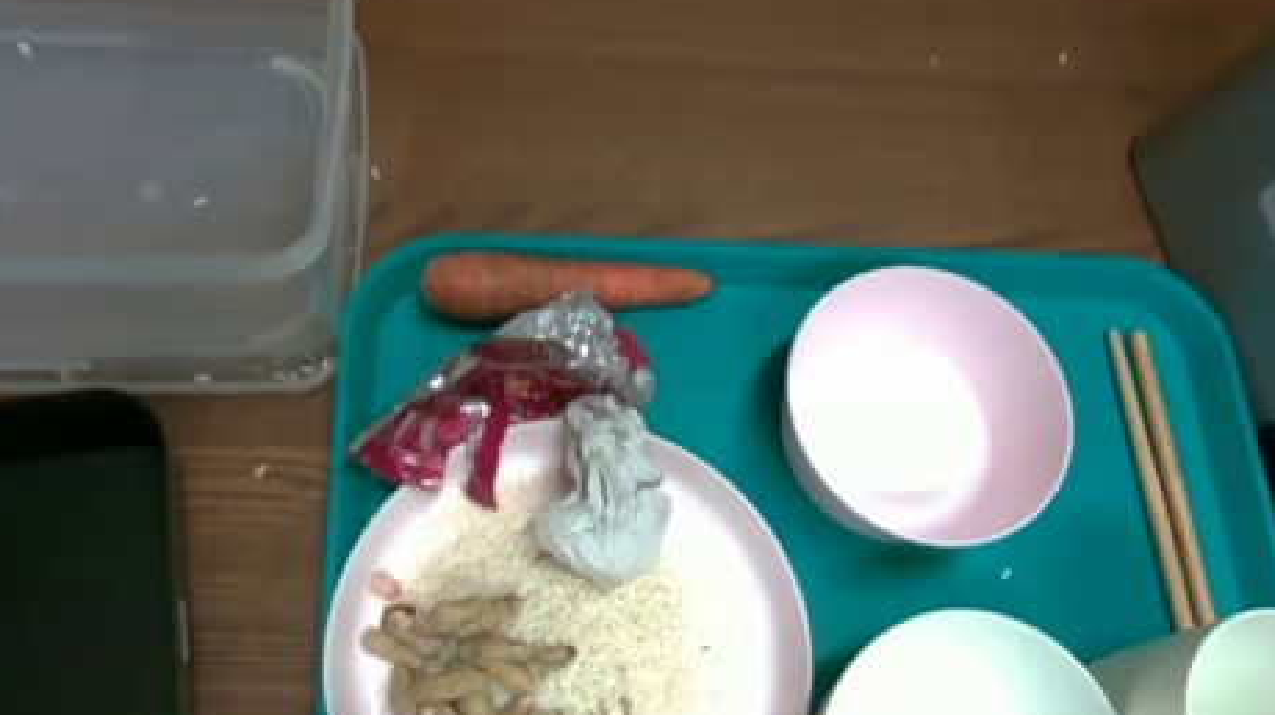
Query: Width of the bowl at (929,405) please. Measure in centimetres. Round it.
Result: 11 centimetres
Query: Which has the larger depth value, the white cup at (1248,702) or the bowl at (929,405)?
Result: the bowl
